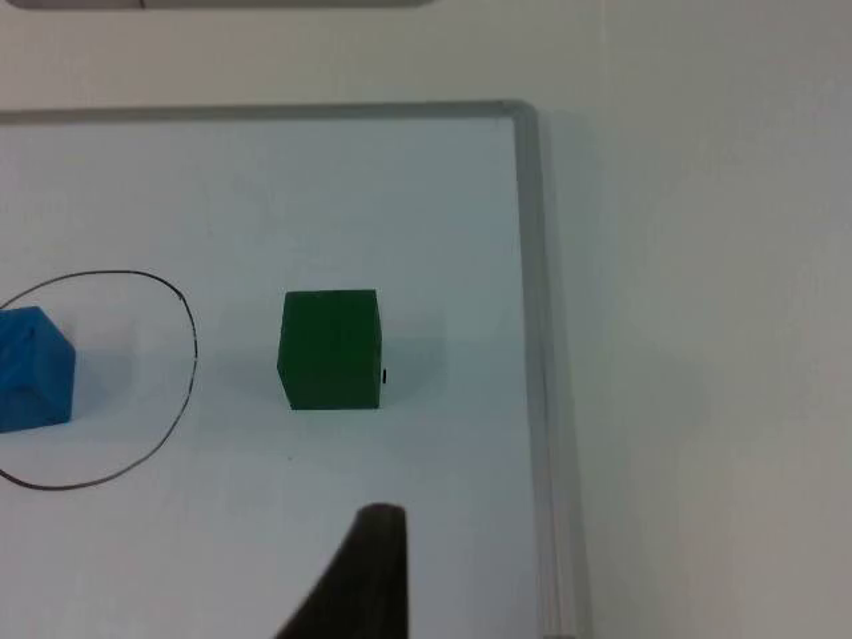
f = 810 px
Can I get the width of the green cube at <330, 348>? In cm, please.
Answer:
5.2 cm
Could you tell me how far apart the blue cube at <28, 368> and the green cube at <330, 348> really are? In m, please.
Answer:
0.155 m
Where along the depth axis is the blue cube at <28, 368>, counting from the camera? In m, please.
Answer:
0.418 m
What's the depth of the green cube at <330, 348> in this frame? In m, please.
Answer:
0.412 m
